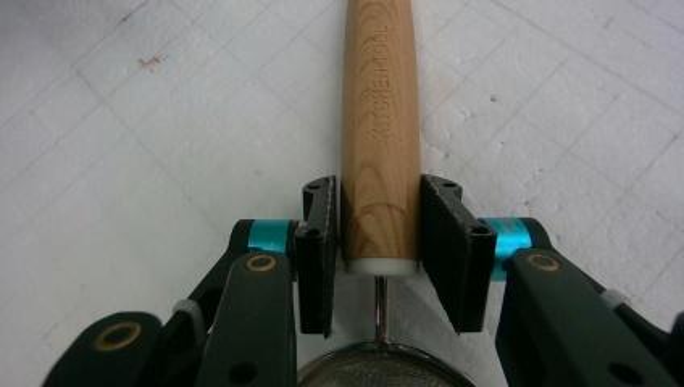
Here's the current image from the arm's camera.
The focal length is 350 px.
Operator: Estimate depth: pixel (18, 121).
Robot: 141 millimetres
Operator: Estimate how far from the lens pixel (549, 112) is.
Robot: 112 millimetres
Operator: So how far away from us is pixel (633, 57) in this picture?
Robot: 113 millimetres
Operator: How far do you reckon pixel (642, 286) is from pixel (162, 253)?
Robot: 145 millimetres
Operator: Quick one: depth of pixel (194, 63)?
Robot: 137 millimetres
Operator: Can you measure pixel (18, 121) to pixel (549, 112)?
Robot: 200 millimetres
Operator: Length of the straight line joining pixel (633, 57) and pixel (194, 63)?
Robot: 154 millimetres
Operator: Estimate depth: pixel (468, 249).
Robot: 67 millimetres
